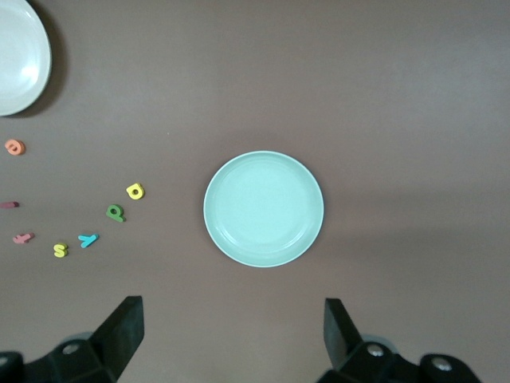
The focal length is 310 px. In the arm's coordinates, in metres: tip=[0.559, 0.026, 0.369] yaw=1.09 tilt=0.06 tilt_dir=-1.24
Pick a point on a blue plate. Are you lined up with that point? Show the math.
Blue plate: at (263, 201)
Going straight down, the gripper lands at: (258, 192)
Error right in the image ≈ 0.009 m
Error up in the image ≈ -0.015 m
Image right, in the arm's axes = (cos(yaw), sin(yaw)) = (cos(1.09), sin(1.09)) = (0.462, 0.887)
Image up, in the arm's axes = (-sin(yaw), cos(yaw)) = (-0.887, 0.462)
Move = error right * image right + error up * image up = 0.009 * (0.462, 0.887) + (-0.015) * (-0.887, 0.462) = (0.017, 0.001) m
Goal = tip + move = (0.559, 0.026) + (0.017, 0.001) = (0.576, 0.027) m
Distance to move = sqrt(0.017^2 + 0.001^2) = 0.017 m
Lined up (within 0.02 m)? 0.017 < 0.02, so yes
